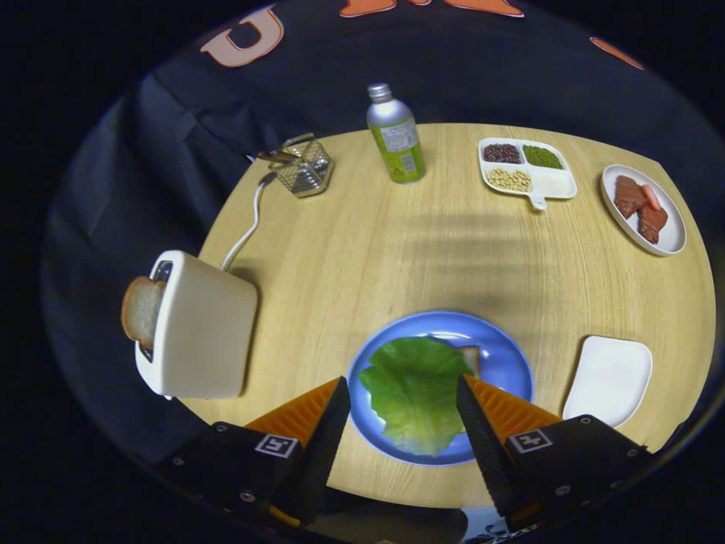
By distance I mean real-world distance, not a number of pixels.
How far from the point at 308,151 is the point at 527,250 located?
399 millimetres

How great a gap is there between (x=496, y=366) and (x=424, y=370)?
78 millimetres

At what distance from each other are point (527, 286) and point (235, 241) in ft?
1.821

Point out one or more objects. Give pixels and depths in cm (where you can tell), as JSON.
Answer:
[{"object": "wire basket", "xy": [303, 166]}, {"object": "green-labelled bottle", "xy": [395, 136], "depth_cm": 28.8}, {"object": "white toaster", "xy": [202, 325], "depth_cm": 27.7}, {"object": "blue plate", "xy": [508, 363], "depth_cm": 20.8}, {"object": "round wooden table", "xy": [395, 249], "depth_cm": 34.1}, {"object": "white tray", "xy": [610, 378]}]

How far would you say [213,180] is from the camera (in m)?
0.818

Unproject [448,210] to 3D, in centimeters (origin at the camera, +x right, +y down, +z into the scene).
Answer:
(12.3, -10.5, 33.8)

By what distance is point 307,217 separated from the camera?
440 mm

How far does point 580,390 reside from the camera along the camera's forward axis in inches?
6.47

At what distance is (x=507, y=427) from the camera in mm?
68

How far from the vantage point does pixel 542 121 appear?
32.9 cm

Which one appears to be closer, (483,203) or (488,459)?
(488,459)

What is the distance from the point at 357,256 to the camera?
360 millimetres

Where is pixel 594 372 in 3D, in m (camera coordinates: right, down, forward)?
(0.257, 0.132, 0.163)

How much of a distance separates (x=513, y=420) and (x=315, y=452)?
8.3 centimetres

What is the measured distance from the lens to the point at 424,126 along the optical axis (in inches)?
18.36

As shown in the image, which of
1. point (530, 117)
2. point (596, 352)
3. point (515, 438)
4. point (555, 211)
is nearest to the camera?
point (515, 438)

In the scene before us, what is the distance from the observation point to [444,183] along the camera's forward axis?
0.364 metres

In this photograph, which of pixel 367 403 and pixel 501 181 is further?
pixel 501 181
